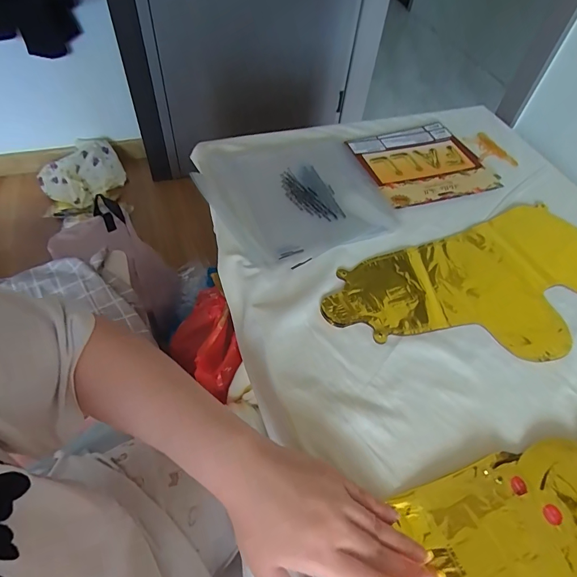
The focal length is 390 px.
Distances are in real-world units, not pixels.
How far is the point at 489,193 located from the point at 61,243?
3.354 feet

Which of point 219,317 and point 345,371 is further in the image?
point 219,317

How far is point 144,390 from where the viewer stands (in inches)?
13.38

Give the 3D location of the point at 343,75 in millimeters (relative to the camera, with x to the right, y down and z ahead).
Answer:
(256, -990, 1788)

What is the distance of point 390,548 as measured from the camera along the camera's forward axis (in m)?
0.295

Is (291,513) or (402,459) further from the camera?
(402,459)

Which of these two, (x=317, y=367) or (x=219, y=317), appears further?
(x=219, y=317)

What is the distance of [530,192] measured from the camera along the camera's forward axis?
0.617m

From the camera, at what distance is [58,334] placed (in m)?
0.344

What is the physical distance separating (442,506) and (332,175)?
43.4cm

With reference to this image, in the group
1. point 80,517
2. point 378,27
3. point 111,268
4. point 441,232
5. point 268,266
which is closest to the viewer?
point 80,517

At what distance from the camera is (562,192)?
2.144 ft

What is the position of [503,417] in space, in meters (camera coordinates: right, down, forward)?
(0.213, 0.127, 0.381)

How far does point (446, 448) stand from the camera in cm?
35.8

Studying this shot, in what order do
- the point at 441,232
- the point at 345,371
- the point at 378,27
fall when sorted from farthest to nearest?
the point at 378,27 → the point at 441,232 → the point at 345,371

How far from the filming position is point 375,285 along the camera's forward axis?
0.469m

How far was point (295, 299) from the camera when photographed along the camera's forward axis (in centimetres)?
44.3

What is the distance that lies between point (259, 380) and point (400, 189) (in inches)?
14.12

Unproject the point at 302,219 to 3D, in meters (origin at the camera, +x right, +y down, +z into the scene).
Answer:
(0.018, -0.092, 0.513)

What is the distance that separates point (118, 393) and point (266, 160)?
0.391 m

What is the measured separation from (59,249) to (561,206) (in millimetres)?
1140

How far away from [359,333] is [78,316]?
284mm

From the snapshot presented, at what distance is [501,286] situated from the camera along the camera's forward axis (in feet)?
1.581
